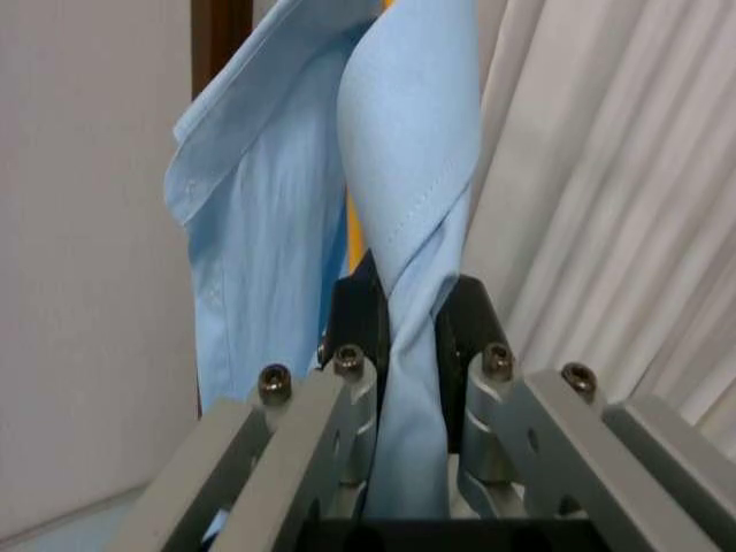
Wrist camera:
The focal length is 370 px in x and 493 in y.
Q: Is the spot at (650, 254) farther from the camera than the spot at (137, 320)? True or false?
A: True
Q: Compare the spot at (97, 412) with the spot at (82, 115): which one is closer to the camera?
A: The spot at (82, 115)
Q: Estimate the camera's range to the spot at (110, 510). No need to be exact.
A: 54 centimetres
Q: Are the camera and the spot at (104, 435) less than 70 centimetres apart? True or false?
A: True
